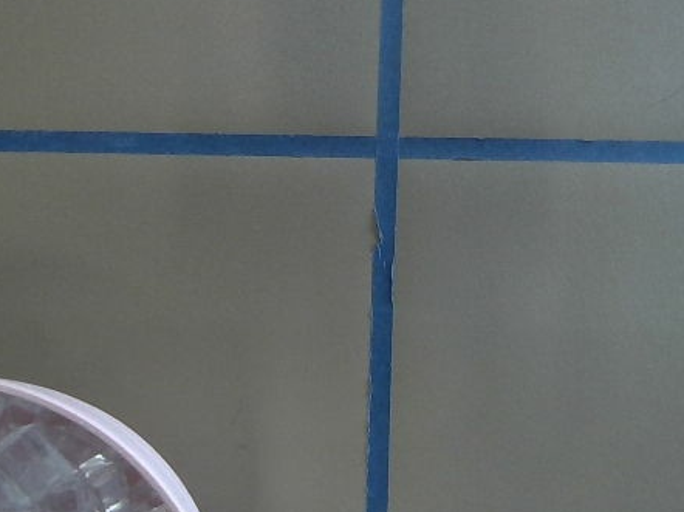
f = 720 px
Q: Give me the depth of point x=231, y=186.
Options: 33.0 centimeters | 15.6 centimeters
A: 33.0 centimeters
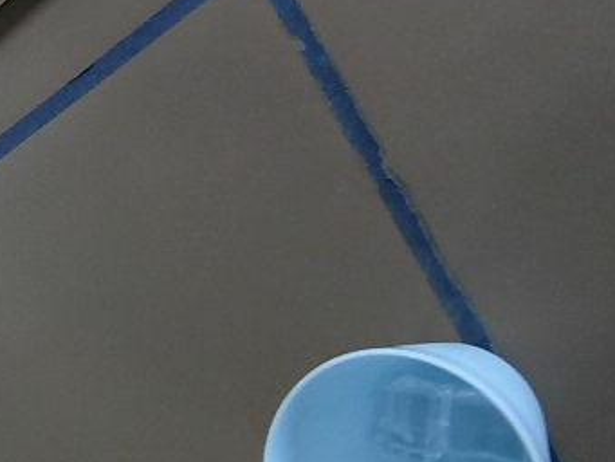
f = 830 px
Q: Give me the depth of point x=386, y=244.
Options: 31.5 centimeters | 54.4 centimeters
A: 31.5 centimeters
